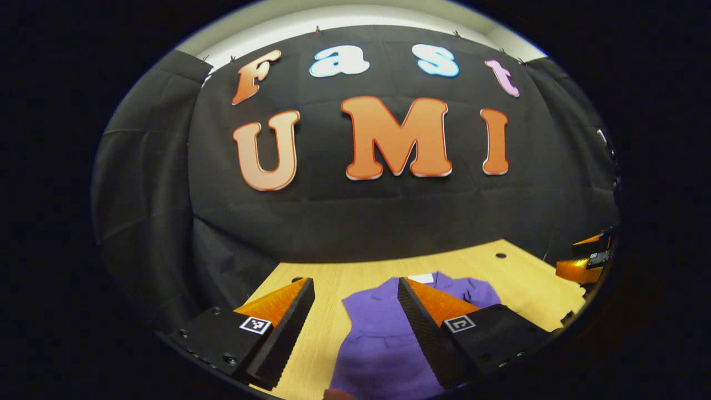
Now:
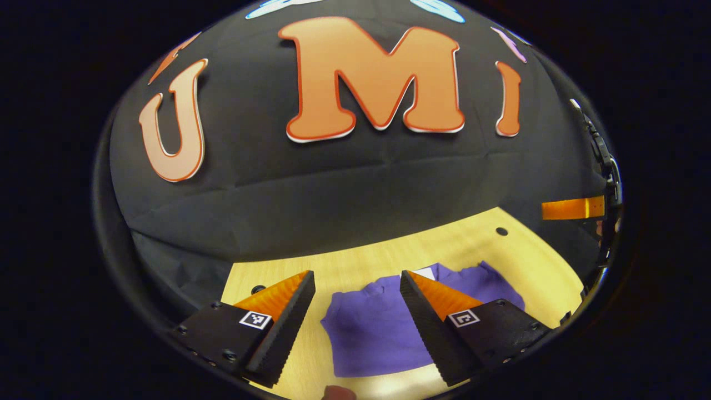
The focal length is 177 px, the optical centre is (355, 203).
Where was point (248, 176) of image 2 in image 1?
[318, 196]
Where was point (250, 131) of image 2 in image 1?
[325, 170]
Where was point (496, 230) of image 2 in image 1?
[496, 255]
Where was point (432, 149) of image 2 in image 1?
[430, 187]
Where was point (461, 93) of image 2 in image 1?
[450, 148]
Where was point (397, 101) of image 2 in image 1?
[406, 157]
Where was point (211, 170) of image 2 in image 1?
[294, 187]
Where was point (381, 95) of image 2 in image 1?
[397, 154]
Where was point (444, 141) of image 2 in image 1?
[438, 182]
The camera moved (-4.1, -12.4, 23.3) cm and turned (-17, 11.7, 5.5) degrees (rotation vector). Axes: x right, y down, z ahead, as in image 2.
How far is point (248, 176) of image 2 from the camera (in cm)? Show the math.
Same point in image 1: (318, 196)
Lens distortion: too large to triangulate
Depth by eye ≈ 31.3 cm
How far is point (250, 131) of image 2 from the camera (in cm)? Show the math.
Same point in image 1: (325, 170)
Lens distortion: too large to triangulate
Depth by eye ≈ 25.8 cm
